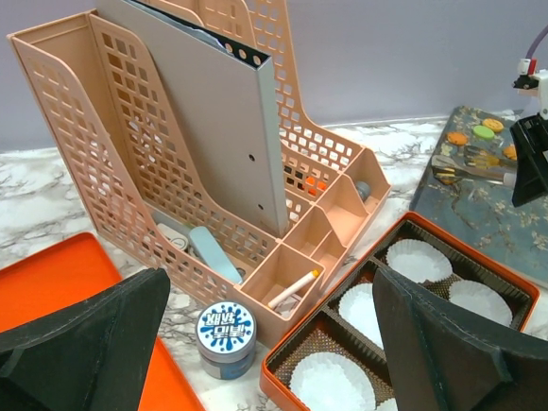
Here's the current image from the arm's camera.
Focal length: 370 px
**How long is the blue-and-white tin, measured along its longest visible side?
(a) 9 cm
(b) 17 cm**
a

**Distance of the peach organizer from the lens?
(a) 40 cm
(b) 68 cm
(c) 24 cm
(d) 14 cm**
a

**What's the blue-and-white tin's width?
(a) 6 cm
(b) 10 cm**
a

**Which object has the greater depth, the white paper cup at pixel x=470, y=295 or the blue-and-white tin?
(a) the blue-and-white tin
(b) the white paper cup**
b

